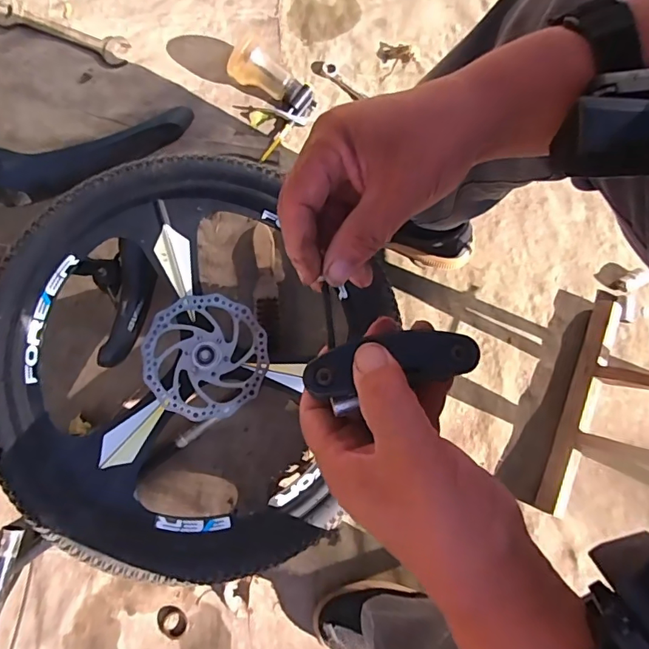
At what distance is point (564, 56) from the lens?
0.803 ft

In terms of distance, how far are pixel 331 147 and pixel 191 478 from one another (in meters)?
0.593

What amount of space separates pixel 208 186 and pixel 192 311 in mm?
174

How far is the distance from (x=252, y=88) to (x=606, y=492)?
2.739ft

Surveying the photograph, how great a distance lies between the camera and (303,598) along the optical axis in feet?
2.244

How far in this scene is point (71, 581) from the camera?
65.9 cm

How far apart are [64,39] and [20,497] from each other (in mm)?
785

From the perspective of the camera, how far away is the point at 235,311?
23.59 inches

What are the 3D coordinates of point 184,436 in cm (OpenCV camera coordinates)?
(-20.4, 16.1, 68.9)

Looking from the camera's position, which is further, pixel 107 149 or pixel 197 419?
pixel 107 149

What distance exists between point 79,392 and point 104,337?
9.6cm

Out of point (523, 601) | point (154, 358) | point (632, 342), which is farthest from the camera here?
point (632, 342)

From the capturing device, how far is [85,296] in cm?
74.4

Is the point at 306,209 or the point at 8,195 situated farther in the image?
the point at 8,195

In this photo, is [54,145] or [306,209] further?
[54,145]

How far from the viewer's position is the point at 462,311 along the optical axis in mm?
761

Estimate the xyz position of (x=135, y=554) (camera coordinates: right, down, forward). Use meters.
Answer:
(-0.223, 0.269, 0.558)

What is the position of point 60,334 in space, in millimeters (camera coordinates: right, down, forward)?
(-416, 15, 728)

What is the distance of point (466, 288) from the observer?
0.771 m

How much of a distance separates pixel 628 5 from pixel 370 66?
2.281 feet

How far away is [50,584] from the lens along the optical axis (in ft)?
2.157

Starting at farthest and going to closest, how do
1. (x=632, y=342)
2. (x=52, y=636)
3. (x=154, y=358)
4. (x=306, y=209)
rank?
1. (x=632, y=342)
2. (x=52, y=636)
3. (x=154, y=358)
4. (x=306, y=209)

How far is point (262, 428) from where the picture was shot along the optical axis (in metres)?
0.719
